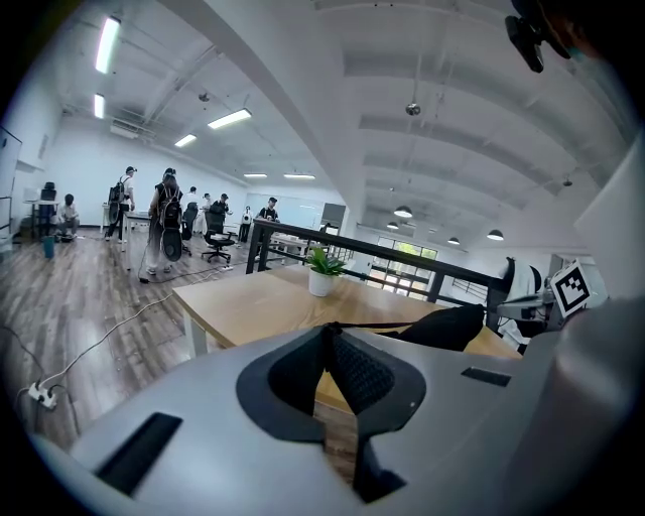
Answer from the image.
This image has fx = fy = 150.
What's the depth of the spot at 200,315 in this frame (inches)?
About 11.2 in.
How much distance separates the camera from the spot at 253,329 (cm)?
About 30.8 cm.
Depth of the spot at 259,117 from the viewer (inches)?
About 101.2 in.
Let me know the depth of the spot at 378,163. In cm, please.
About 384.8 cm.
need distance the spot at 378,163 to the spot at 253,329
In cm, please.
About 481.2 cm.
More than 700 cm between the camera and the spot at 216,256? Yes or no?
No.
